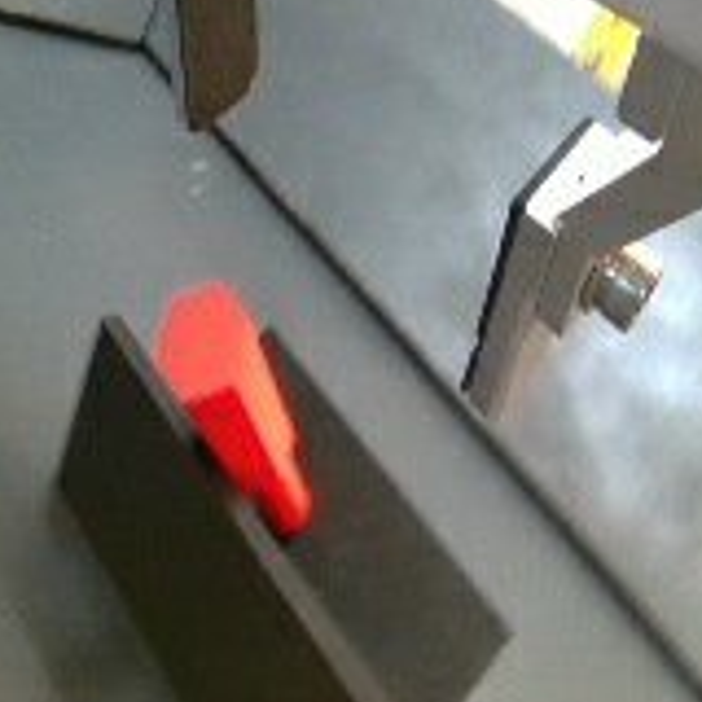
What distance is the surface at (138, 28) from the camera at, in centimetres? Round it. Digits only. 49
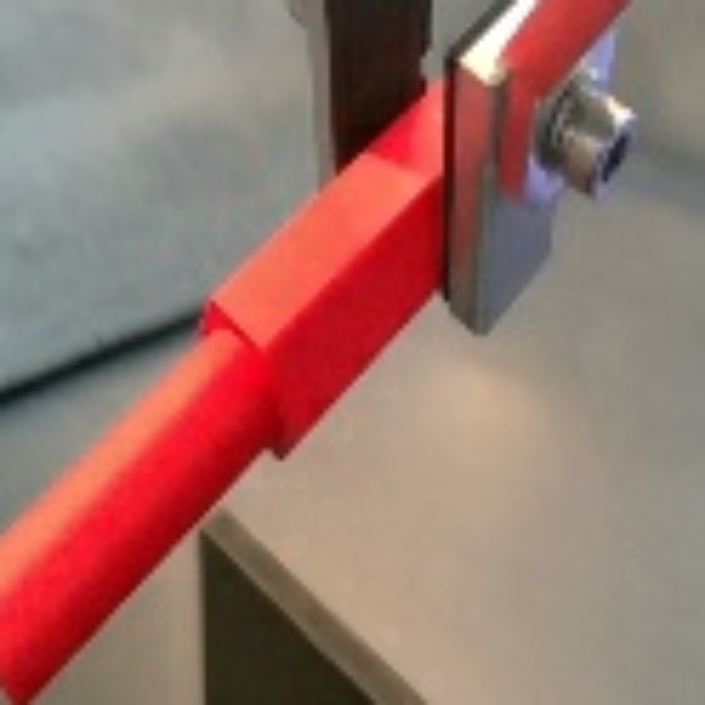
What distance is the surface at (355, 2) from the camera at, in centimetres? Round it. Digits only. 14
